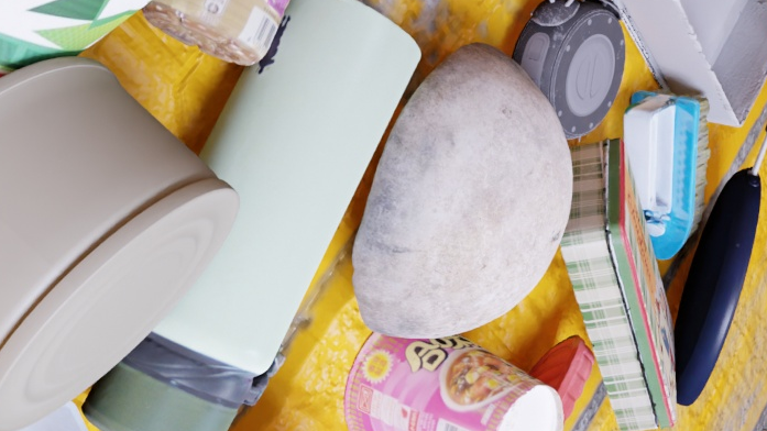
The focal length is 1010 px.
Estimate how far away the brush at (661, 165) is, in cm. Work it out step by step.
Edges: (663, 93), (663, 260)
Physical size parallel to the image plane ≈ 13.0 cm
Size in the image = 260 - 93 = 167 px
Distance = focal length × physical size / size in the image = 1010 × 13.0 / 167 = 78.6 cm
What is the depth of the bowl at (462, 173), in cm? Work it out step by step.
Edges: (494, 46), (406, 338)
Physical size parallel to the image plane ≈ 17.4 cm
Size in the image = √((494 - 406)² + (338 - 46)²) = 305 px
Distance = focal length × physical size / size in the image = 1010 × 17.4 / 305 = 57.6 cm
